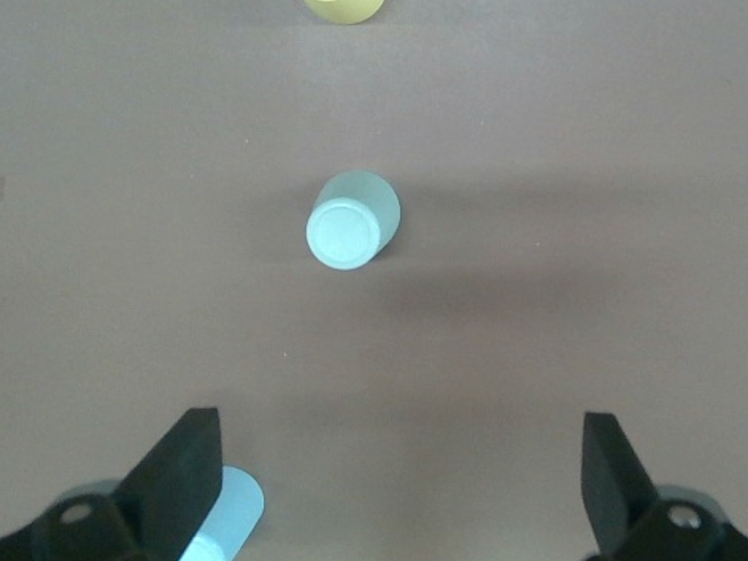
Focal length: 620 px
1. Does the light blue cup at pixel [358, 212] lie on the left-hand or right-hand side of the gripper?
left
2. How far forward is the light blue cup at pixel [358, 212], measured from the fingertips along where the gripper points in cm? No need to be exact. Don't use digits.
thirty centimetres
